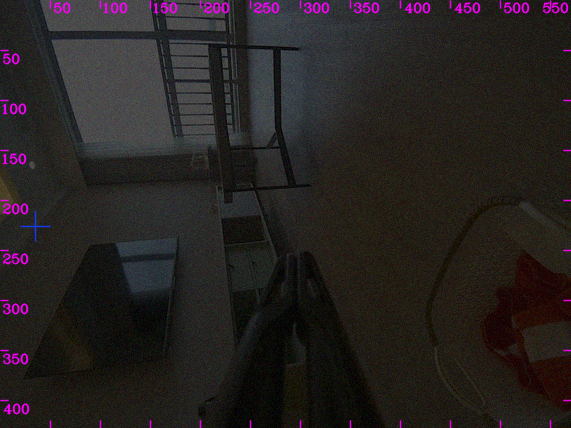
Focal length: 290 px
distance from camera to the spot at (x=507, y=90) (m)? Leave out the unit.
0.48

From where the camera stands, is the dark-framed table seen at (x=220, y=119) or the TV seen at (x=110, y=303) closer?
dark-framed table

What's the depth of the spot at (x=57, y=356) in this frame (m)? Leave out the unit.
1.56

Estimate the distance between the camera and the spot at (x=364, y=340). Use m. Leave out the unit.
1.13

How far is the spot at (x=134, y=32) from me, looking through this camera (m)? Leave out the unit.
3.07

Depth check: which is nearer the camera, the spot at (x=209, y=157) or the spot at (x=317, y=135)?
spot at (x=317, y=135)

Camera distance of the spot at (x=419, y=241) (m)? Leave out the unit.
0.75

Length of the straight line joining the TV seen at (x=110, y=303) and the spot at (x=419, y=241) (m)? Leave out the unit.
1.92

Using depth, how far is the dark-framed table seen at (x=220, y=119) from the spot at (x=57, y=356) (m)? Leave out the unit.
1.52

